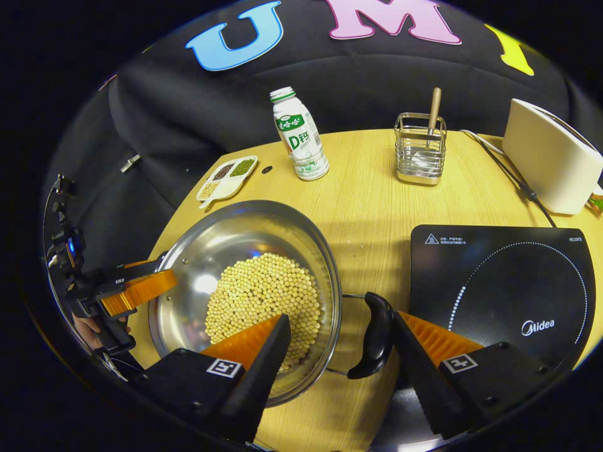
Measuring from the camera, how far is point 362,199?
0.32 meters

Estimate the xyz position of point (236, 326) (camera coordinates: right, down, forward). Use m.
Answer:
(-0.090, 0.144, 0.221)

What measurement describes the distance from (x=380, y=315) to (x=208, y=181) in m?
0.57

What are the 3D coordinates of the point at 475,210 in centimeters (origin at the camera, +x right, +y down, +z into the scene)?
(25.5, -2.9, 21.6)

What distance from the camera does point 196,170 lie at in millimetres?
768

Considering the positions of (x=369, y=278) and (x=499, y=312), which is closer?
(x=499, y=312)

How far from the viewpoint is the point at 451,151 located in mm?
310

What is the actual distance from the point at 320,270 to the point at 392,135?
419 millimetres

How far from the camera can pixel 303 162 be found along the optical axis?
0.35 m

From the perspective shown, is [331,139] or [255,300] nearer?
[255,300]

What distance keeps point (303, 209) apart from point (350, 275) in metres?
0.16

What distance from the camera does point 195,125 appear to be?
58.8 centimetres

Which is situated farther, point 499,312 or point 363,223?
point 363,223

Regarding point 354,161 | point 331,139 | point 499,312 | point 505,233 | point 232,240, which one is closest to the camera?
point 499,312

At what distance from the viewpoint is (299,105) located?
267 mm

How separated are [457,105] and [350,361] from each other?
2.342ft

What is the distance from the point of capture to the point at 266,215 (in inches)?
10.15

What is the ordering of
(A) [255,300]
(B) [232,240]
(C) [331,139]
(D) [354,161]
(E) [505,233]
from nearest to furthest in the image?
(E) [505,233] < (A) [255,300] < (B) [232,240] < (D) [354,161] < (C) [331,139]

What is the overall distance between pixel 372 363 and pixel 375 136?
0.51m

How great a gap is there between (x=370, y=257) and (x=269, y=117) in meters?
0.58

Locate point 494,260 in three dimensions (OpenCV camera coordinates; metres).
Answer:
(0.182, 0.037, 0.124)

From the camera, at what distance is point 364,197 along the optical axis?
12.47 inches

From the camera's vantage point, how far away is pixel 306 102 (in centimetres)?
49.1
